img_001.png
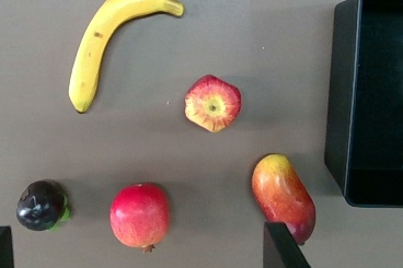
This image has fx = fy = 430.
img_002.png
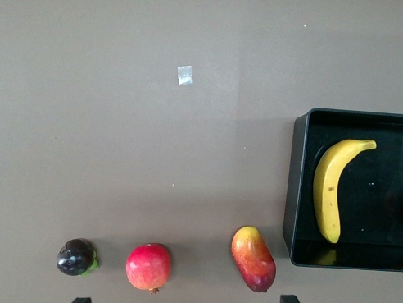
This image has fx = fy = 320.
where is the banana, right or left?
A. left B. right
B.
